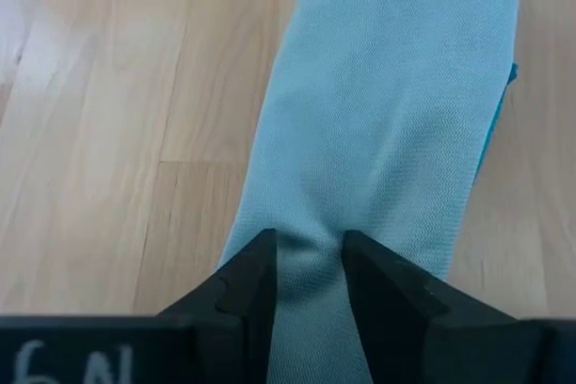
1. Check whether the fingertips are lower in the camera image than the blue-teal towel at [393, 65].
yes
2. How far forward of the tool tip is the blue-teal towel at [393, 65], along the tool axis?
4 centimetres
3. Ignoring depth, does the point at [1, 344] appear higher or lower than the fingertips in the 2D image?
lower
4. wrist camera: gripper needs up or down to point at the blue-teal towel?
up
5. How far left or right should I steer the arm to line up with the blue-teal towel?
3 centimetres to the right
